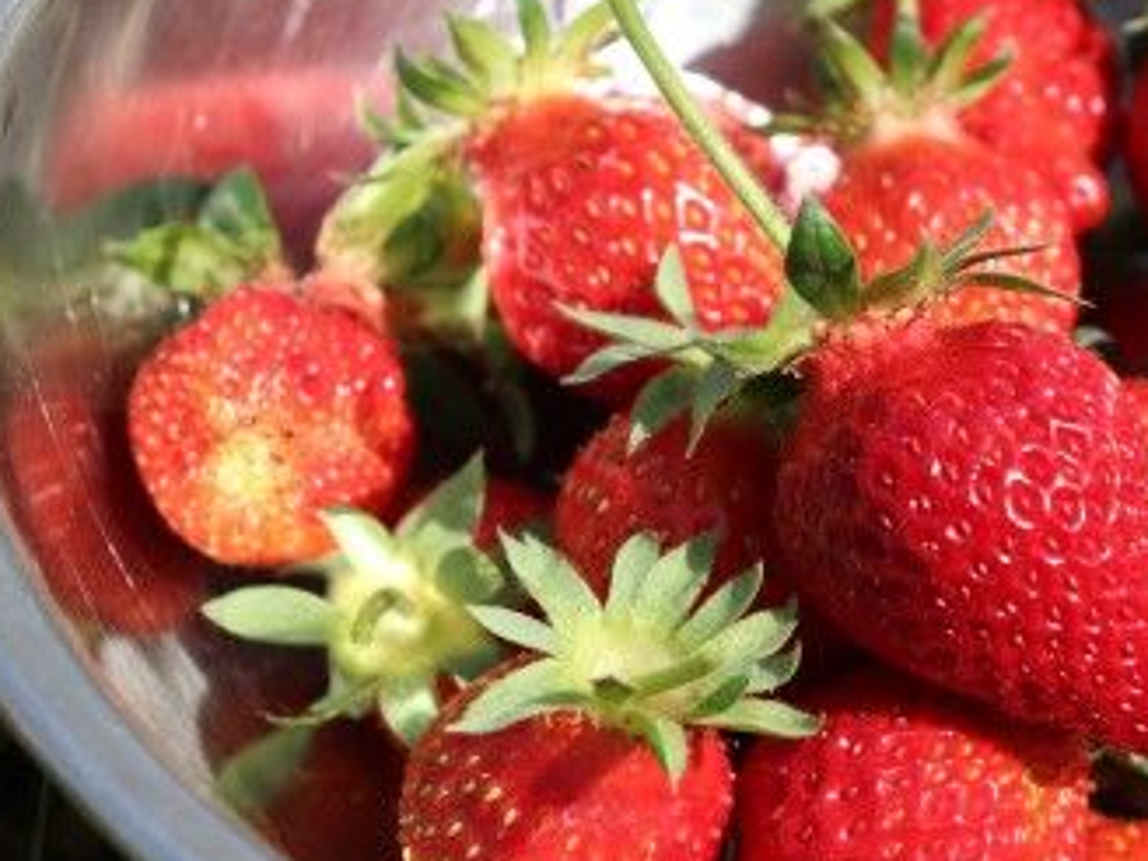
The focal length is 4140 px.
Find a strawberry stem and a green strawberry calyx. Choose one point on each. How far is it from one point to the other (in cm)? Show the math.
Strawberry stem: pixel (694, 117), depth: about 28.8 cm
Green strawberry calyx: pixel (799, 302), depth: about 28.4 cm
Gap in the image plane: about 1.5 cm
Depth gap = 28.8 - 28.4 = 0.4 cm
Total distance = sqrt(gap in the image plane^2 + depth gap^2) = sqrt(1.5^2 + 0.4^2) = 1.6 cm
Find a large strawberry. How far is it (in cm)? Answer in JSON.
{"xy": [953, 484], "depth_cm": 27.6}
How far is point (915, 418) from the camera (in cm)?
27.6
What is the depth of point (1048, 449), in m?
0.276
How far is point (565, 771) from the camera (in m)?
0.280
